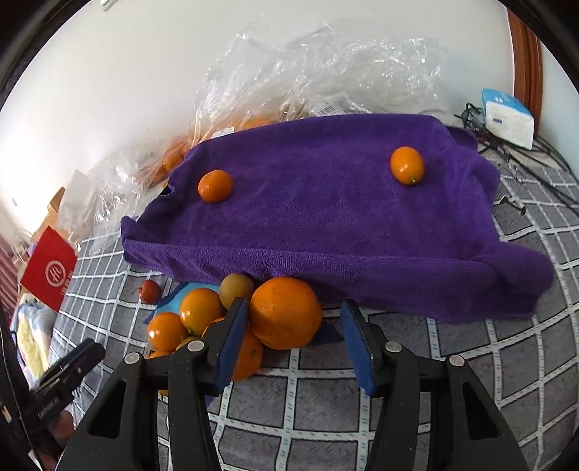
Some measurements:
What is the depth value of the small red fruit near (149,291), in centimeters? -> 16.9 centimeters
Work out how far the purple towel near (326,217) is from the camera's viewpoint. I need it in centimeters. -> 17.7 centimeters
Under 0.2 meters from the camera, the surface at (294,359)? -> Yes
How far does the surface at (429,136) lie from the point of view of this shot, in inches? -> 7.5 inches
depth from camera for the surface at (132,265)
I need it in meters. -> 0.217 meters
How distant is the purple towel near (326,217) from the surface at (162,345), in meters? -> 0.158 meters
